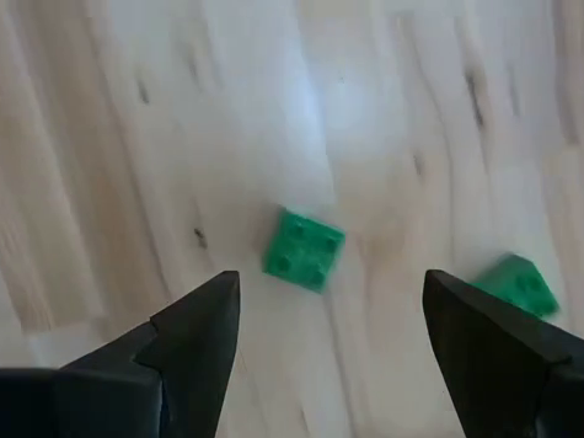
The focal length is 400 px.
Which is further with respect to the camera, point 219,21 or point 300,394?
point 300,394

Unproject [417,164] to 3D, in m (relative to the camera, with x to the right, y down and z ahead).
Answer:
(0.065, -0.028, 0.207)

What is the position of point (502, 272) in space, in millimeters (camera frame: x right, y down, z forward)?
(111, 28, 210)

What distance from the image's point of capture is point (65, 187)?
0.20m

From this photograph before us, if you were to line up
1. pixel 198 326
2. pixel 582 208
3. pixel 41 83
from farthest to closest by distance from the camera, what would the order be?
pixel 582 208 > pixel 41 83 > pixel 198 326

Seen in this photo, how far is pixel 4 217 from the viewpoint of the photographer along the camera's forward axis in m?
0.20

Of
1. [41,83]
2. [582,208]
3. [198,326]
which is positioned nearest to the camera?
[198,326]

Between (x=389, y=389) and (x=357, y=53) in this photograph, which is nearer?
(x=357, y=53)

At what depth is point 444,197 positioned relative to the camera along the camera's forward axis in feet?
0.69

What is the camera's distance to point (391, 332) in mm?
219

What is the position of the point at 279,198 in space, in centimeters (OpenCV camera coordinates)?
(-0.6, -1.0, 20.5)

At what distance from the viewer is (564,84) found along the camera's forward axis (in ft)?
0.67

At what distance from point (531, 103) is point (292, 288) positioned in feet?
0.51

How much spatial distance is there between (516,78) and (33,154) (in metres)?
0.24

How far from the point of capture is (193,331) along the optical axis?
0.07 m

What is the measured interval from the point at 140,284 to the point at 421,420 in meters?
0.17

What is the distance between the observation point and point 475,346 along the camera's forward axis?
7.9cm

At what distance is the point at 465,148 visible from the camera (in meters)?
0.21

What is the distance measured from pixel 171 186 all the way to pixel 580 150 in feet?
0.70

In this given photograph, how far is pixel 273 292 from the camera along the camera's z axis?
21.2 cm

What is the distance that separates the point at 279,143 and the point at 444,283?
12.8cm

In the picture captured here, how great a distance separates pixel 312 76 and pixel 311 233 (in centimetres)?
7.7

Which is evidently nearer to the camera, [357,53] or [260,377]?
[357,53]
